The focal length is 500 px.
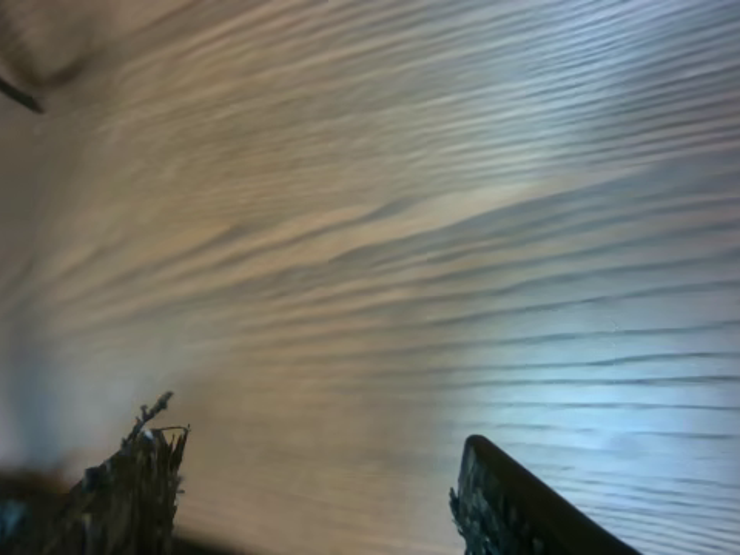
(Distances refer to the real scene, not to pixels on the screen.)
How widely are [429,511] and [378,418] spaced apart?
0.048 meters

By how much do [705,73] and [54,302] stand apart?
1.126ft

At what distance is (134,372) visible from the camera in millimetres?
290

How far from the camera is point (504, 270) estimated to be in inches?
6.89

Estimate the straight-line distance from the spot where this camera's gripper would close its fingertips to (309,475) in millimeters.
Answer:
172

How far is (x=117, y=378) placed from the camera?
0.301m

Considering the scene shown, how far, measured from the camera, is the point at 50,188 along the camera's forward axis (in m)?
0.269

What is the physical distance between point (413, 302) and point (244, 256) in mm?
81

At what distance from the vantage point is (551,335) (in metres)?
0.176

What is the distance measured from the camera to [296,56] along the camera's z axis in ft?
0.593

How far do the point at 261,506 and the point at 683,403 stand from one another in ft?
0.706

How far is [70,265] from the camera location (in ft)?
0.935

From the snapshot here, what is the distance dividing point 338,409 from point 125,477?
16.4 centimetres

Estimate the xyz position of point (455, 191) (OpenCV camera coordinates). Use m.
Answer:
(0.029, -0.029, 0.173)

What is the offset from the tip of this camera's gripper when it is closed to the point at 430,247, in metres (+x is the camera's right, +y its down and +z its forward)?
(0.031, -0.045, 0.089)

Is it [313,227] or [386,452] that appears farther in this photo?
[386,452]

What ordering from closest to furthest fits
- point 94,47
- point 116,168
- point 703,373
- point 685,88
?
1. point 685,88
2. point 703,373
3. point 94,47
4. point 116,168

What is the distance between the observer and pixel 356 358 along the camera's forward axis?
8.45 inches

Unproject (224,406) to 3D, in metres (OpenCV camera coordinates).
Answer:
(-0.079, 0.069, 0.264)

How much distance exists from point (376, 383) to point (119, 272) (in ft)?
0.519

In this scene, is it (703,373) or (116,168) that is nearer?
(703,373)

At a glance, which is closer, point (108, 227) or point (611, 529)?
point (611, 529)

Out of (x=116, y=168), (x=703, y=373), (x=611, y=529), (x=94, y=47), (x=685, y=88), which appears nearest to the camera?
(x=685, y=88)

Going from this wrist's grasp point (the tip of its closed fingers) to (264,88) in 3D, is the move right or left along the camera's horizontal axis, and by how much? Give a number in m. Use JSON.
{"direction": "left", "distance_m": 0.032}

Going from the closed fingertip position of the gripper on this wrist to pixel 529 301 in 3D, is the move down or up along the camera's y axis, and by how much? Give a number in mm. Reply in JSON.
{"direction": "up", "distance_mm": 26}

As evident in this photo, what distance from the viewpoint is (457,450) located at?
0.684 feet

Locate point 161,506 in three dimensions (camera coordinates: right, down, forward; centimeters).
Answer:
(-3.4, 3.8, 7.9)
